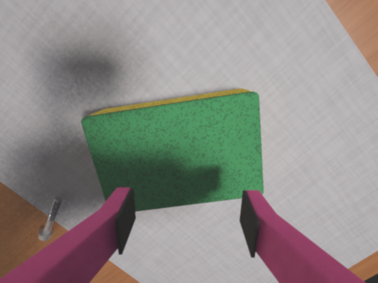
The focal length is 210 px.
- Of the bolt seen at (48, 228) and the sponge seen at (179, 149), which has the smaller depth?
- When the bolt seen at (48, 228) and the sponge seen at (179, 149) are compared by distance to the camera, the closer is the sponge.
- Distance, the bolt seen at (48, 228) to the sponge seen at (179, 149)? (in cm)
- From the bolt seen at (48, 228) to the sponge seen at (179, 149) it is 15.1 centimetres.
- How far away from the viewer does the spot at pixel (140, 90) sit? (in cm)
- The spot at pixel (140, 90) sits 16.2 centimetres from the camera.
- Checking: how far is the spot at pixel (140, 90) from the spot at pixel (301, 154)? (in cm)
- The distance separating the spot at pixel (140, 90) and the spot at pixel (301, 154) is roughly 14.1 centimetres.
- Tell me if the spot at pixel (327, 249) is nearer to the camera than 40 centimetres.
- Yep.
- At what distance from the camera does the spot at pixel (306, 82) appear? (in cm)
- From where the picture was taken, the spot at pixel (306, 82) is about 15.9 centimetres away.
